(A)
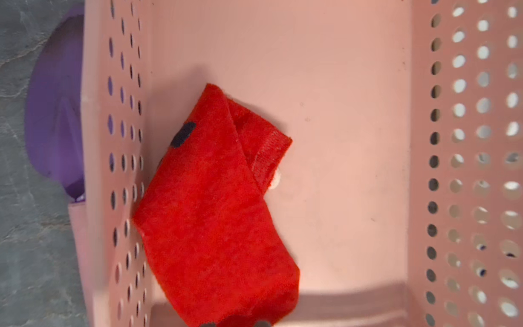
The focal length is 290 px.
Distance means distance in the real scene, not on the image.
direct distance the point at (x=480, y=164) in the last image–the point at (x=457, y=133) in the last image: 1in.
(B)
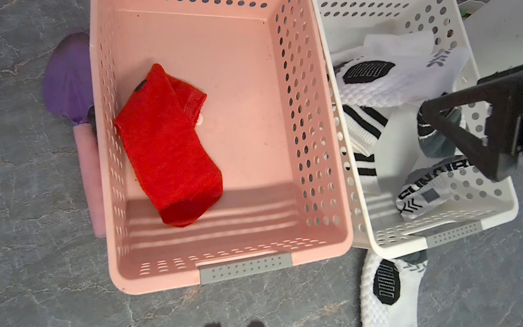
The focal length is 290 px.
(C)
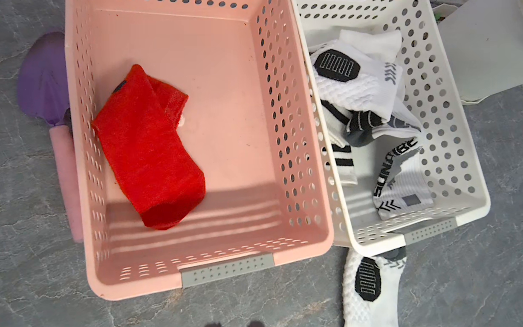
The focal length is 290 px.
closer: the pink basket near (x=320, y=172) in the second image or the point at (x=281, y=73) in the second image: The pink basket near (x=320, y=172) in the second image.
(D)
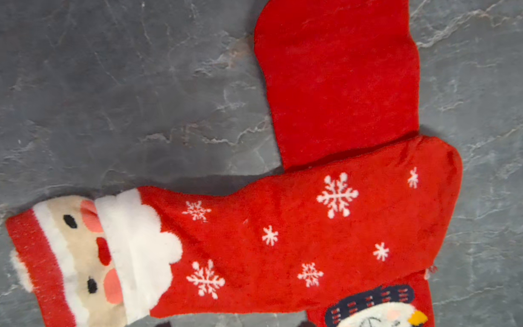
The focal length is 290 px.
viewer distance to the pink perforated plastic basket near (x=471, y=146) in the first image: 8in.
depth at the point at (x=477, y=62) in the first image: 7in.
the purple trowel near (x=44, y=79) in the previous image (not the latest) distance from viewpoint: 10in.
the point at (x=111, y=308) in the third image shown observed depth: 10in.
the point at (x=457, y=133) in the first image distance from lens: 8in.
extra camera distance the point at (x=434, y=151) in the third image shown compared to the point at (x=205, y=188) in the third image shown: 4in.
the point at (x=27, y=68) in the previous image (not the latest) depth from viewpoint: 10in.
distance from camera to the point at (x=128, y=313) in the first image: 5in.
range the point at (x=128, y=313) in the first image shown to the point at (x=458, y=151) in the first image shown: 8in.
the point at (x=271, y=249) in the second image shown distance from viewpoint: 11in.
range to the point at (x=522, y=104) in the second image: 7in.
